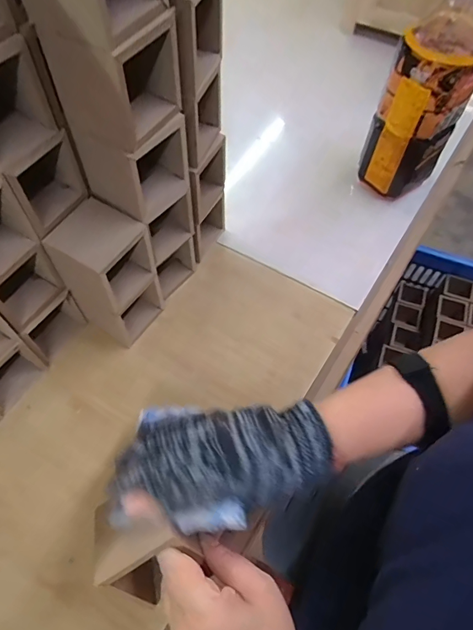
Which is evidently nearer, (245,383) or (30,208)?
(30,208)

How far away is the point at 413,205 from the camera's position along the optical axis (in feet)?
1.770

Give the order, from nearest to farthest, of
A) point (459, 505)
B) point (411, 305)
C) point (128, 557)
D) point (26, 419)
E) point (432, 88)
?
point (459, 505) < point (128, 557) < point (26, 419) < point (432, 88) < point (411, 305)

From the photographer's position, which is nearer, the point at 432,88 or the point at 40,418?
the point at 40,418

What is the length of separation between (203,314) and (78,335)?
0.437ft

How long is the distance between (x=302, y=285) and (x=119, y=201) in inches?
8.50

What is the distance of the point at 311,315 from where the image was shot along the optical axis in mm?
447

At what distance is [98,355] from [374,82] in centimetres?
54.3

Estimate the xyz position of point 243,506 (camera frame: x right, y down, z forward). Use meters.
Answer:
(0.005, 0.133, 0.263)

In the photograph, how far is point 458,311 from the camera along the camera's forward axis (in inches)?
34.69

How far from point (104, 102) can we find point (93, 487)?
298mm

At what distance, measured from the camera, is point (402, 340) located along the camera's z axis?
897mm

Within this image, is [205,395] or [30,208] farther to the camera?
[205,395]

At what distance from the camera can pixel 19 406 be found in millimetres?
377

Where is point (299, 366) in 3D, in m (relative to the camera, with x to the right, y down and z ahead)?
(0.064, 0.056, 0.408)

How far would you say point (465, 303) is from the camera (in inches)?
34.65

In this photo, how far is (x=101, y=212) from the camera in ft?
1.160

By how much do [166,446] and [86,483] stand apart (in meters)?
0.120

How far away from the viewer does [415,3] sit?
0.768 m

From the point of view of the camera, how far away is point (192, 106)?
1.119ft

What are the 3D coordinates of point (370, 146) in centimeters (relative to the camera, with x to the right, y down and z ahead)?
(15.8, -19.4, 51.4)

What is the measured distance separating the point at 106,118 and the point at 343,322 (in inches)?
11.44

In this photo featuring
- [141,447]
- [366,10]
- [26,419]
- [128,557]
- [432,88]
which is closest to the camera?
[128,557]
